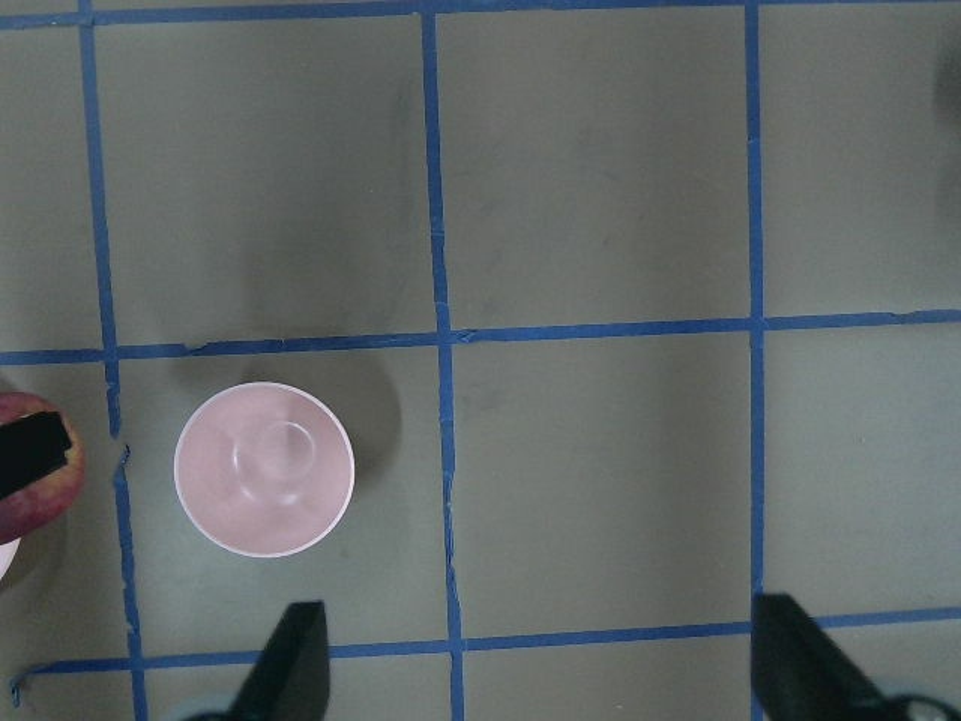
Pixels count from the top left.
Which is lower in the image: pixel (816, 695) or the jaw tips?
pixel (816, 695)
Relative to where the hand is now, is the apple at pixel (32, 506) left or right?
left
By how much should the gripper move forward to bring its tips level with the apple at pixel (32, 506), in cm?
around 20.2 cm
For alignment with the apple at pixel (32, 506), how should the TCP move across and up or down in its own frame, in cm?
25.3 cm to the left, 4.0 cm down
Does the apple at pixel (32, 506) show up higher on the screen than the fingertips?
yes
